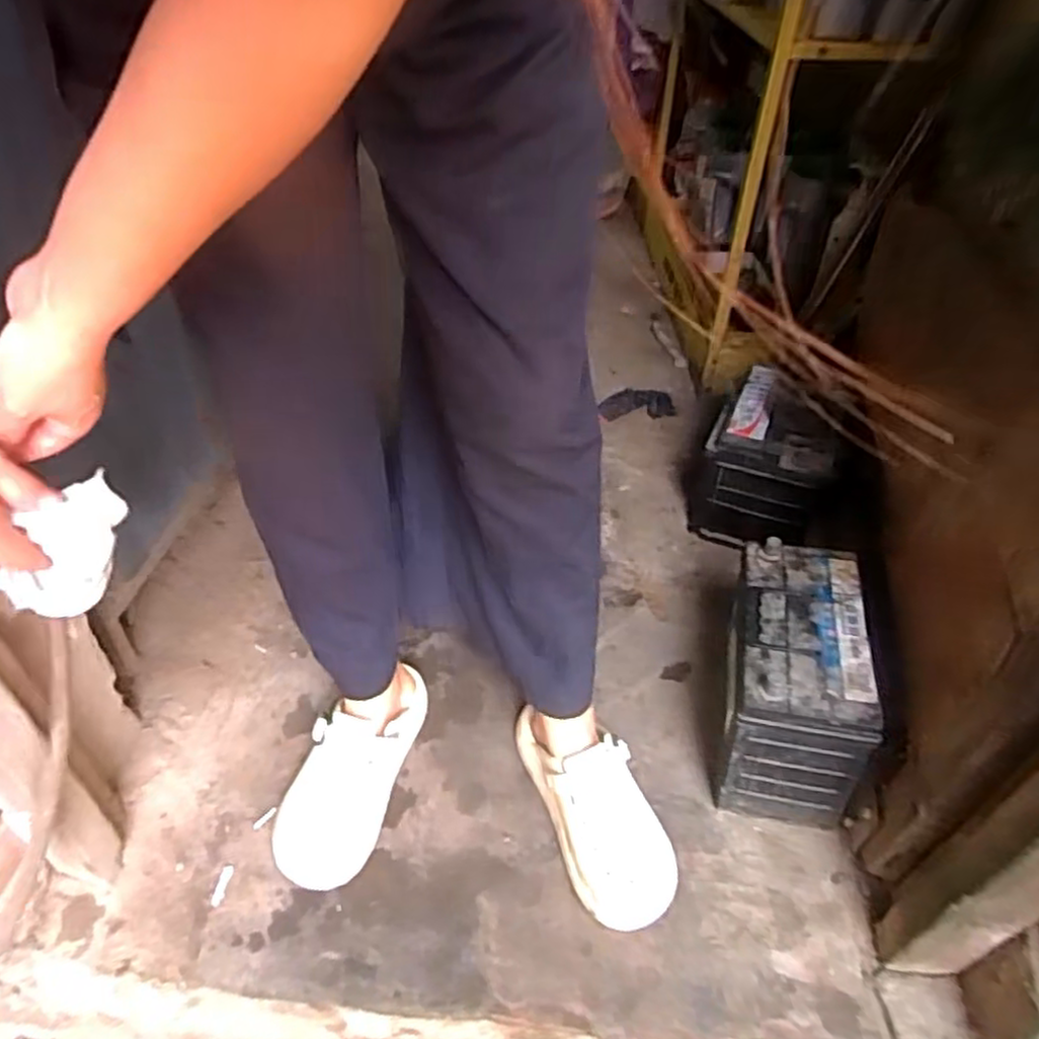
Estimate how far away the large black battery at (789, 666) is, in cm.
80.7
